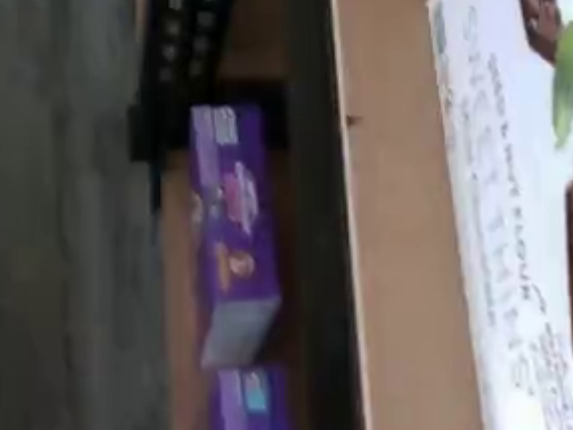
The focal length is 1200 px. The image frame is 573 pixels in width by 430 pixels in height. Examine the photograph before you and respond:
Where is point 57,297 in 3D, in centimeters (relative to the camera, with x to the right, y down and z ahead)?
(-20.0, 7.1, 104.5)

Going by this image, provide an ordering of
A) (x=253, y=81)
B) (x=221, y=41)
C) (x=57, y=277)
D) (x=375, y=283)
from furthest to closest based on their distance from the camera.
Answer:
(x=57, y=277), (x=253, y=81), (x=221, y=41), (x=375, y=283)

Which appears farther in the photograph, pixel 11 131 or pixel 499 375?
pixel 11 131

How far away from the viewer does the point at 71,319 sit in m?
1.04

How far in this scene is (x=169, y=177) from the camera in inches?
40.71

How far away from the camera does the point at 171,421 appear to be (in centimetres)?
102.2

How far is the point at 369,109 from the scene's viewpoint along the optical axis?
334 mm

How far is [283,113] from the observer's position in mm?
998

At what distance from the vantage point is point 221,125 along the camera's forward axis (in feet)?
2.67

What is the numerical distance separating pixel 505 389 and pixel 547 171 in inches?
2.36

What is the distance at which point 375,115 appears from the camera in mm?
333

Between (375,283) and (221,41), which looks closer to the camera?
(375,283)

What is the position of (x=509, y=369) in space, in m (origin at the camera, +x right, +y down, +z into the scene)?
(0.052, 0.036, 0.283)

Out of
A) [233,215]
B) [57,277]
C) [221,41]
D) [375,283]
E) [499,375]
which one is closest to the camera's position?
[499,375]

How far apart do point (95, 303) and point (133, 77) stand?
0.738 feet

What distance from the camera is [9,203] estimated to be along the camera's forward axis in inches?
42.08

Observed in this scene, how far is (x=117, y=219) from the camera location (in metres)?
1.08

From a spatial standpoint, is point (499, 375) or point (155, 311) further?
point (155, 311)

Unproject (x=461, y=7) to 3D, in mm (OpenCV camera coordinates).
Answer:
(45, -53, 313)

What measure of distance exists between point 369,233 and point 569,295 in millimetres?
84

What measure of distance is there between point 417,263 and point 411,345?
2.3cm

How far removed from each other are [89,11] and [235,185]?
0.42 m
